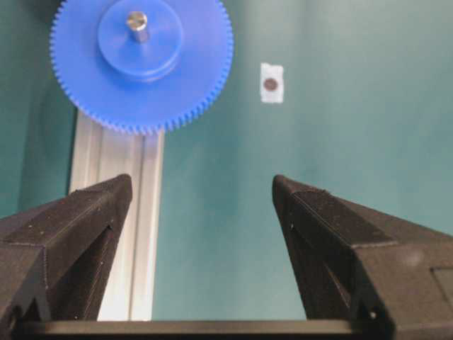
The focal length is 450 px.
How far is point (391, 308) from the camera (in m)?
0.070
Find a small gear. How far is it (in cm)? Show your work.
Pixel: (142, 65)
Endpoints: (53, 67), (230, 67)
Size in pixels = 230 − 53 = 177 px
True size ≈ 11.9 cm
Depth = focal length × true size / size in pixels = 450 × 11.9 / 177 = 30.3 cm
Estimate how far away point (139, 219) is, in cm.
32.4
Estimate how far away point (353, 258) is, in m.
0.085
